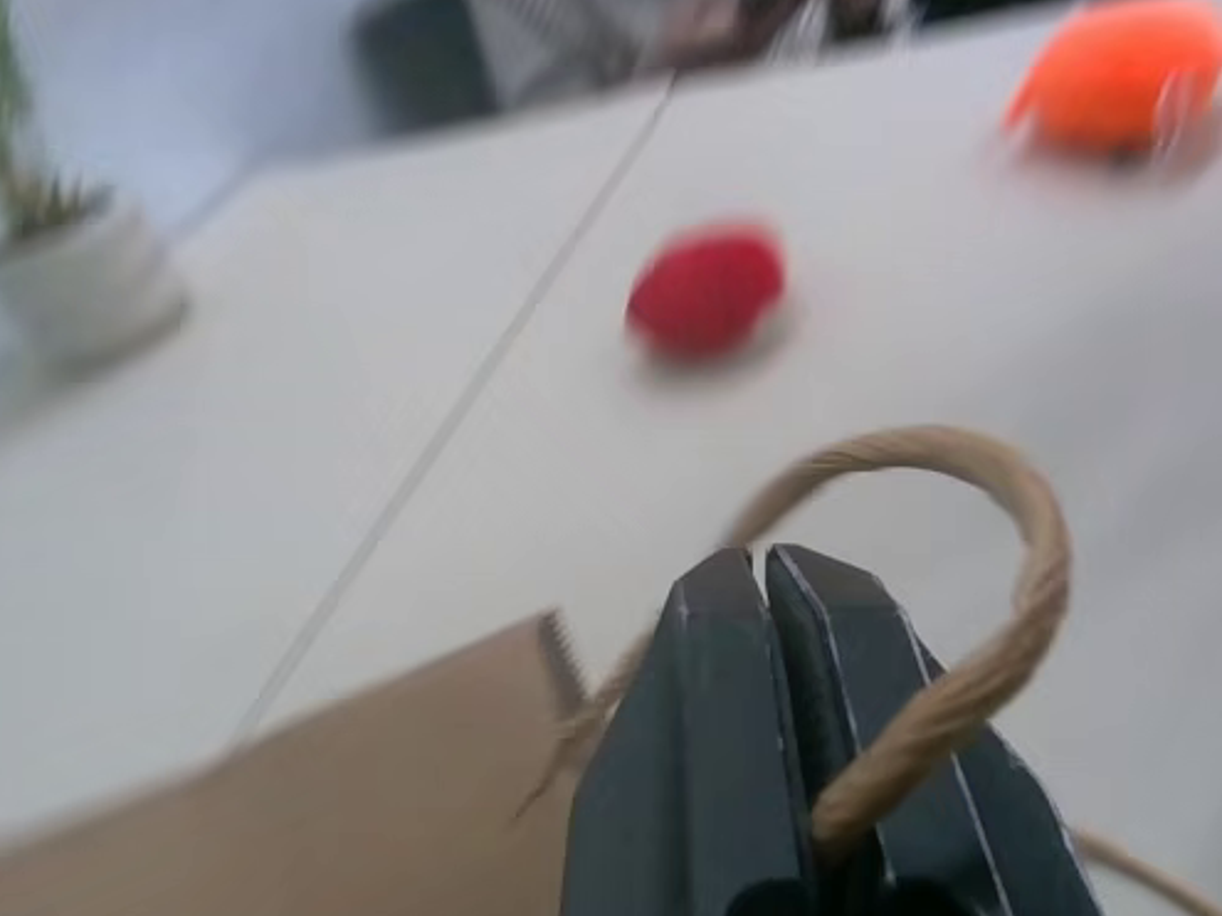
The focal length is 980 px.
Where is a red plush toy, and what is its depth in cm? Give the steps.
Position in the image: (717, 280)
Opposite edges: (656, 349), (761, 227)
Size in pixels = √((761 - 656)² + (349 - 227)²) = 161 px
Physical size ≈ 7.1 cm
Distance = focal length × physical size / size in pixels = 980 × 7.1 / 161 = 43.2 cm
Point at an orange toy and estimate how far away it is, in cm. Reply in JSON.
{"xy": [1134, 67], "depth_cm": 43.4}
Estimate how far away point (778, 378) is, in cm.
39.8
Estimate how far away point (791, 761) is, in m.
0.064
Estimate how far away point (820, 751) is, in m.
0.065
